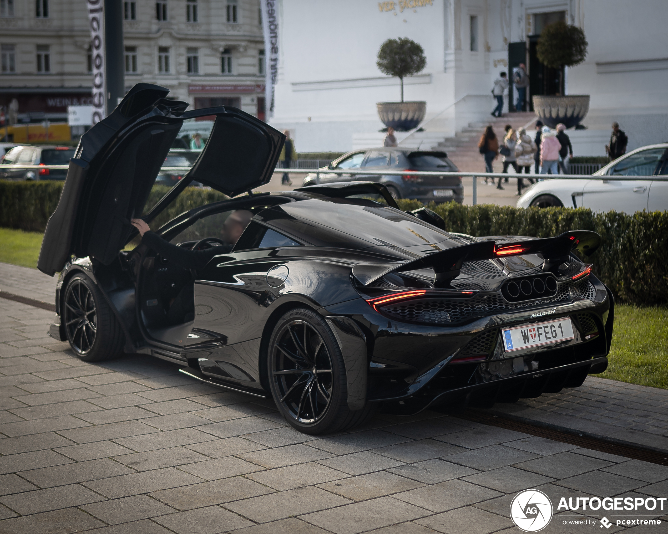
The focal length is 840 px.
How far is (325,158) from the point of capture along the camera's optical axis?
3362cm

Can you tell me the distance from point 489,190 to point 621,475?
706cm

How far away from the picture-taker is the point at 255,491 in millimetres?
4078

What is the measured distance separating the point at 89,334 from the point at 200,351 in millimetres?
1531

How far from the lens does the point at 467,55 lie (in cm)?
3294

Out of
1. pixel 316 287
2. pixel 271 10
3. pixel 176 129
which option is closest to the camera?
pixel 316 287

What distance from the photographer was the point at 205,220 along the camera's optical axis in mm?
6914

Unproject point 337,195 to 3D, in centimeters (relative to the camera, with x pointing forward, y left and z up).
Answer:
(611, -2, 52)

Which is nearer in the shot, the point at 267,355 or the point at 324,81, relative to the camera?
the point at 267,355

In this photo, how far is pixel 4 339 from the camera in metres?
7.74

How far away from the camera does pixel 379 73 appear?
35.5m

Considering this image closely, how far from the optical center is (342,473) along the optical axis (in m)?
4.31

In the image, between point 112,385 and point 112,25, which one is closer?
point 112,385

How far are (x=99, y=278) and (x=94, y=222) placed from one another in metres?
0.58

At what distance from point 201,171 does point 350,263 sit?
1984 mm

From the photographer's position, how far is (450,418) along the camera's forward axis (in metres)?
5.26

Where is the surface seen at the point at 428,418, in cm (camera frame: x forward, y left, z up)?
(526, -59, -95)

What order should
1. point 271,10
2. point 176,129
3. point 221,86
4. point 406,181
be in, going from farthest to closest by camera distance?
point 221,86 → point 271,10 → point 406,181 → point 176,129

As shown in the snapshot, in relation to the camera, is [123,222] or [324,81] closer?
[123,222]

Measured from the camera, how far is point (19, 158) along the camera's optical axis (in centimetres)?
2478

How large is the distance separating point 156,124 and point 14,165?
1594cm

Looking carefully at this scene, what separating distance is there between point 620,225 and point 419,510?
5463 millimetres

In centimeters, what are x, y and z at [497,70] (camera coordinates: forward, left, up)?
(3350, -653, 785)
